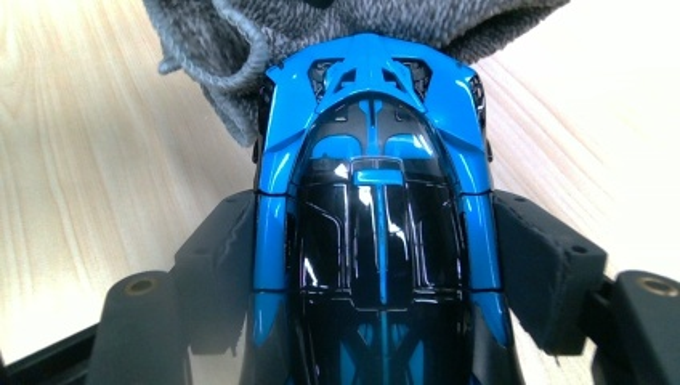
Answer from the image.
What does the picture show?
A black gripper holds a shiny blue and black toy car over a light wood-grain surface, with a grey cloth at the car's far end.
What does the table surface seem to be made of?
The table surface seems to be made of light wood or a wood-look laminate.
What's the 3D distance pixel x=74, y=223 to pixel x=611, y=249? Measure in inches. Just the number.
11.5
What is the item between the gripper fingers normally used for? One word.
Play
